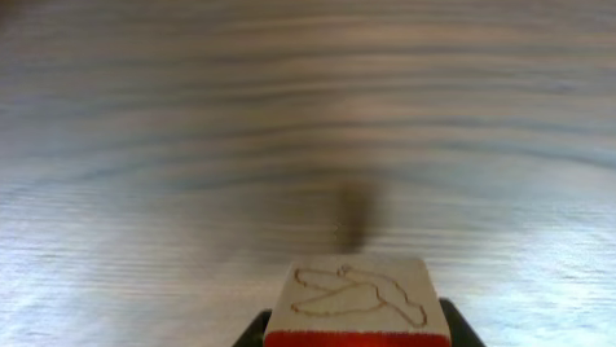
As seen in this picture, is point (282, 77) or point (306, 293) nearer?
point (306, 293)

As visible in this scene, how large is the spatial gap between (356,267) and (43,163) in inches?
3.20

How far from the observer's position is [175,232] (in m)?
0.114

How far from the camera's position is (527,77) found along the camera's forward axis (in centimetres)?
9.6

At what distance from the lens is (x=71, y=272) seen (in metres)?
0.119

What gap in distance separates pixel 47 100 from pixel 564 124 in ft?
0.409

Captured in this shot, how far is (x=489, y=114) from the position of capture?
0.099 meters

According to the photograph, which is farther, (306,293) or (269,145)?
(269,145)

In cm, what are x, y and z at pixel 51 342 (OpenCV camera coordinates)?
(-7.4, 4.9, 12.8)

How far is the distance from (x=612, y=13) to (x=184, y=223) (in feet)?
0.379

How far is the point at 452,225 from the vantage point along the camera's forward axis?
11.0 centimetres

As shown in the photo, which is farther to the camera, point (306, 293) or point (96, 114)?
point (96, 114)

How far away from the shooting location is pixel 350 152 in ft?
0.342

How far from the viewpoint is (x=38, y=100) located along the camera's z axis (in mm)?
104

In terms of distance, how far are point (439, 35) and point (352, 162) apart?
0.118 feet

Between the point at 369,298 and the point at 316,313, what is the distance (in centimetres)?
1.1

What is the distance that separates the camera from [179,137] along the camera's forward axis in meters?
0.105

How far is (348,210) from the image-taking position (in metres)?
0.109

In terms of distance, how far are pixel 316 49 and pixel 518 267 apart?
8.1 cm

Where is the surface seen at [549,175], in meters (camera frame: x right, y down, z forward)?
(0.063, 0.000, 0.104)

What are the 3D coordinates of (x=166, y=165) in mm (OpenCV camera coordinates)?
(-35, -2, 108)
